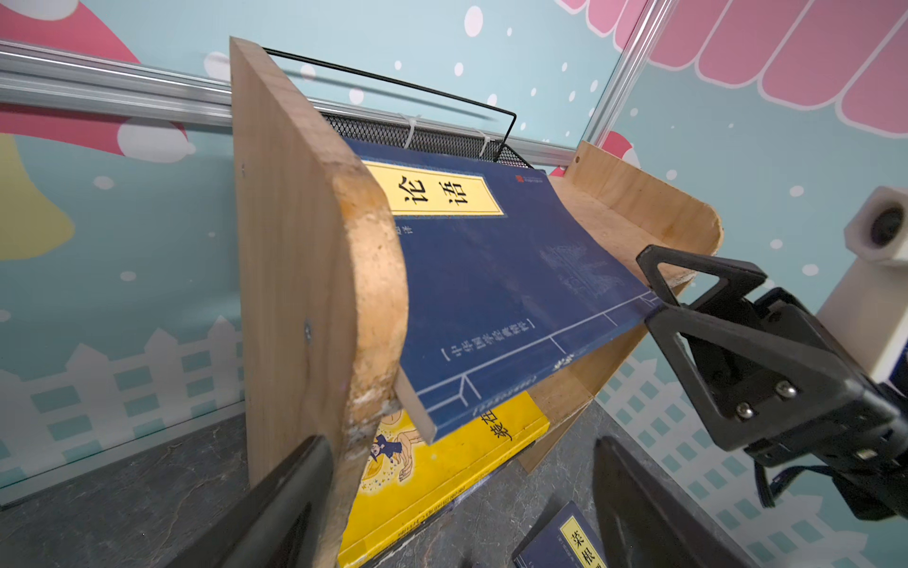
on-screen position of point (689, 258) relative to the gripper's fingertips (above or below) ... above
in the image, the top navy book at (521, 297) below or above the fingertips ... above
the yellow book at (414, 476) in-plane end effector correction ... 0.032 metres to the left, then 0.143 metres down
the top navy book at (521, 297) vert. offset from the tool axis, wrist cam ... 0.013 metres up
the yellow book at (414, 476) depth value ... 0.235 metres
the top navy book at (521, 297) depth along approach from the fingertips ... 0.066 metres
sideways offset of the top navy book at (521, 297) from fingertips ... 0.031 metres to the right
